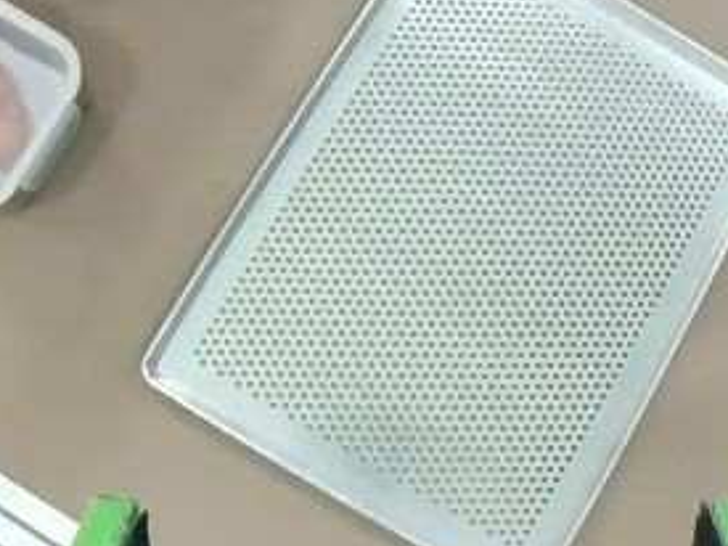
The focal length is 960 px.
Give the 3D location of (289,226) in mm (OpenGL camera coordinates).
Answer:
(-51, 31, -650)

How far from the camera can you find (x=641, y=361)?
63.6 cm

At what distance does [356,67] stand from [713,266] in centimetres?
28.8

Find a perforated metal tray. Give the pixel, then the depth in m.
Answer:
(483,247), 0.648 m

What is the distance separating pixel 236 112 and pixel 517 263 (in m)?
0.221

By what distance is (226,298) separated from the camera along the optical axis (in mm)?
644

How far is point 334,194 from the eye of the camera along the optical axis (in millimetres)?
653

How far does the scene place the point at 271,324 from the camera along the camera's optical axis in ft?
2.105

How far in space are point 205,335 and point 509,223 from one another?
8.67 inches

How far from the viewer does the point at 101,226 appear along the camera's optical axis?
0.652 m

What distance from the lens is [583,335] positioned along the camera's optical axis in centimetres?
64.0

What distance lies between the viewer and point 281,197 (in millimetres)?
653

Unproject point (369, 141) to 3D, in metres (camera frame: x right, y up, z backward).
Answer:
(0.003, 0.090, -0.658)

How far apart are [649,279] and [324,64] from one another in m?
0.273

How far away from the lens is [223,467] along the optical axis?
0.631m
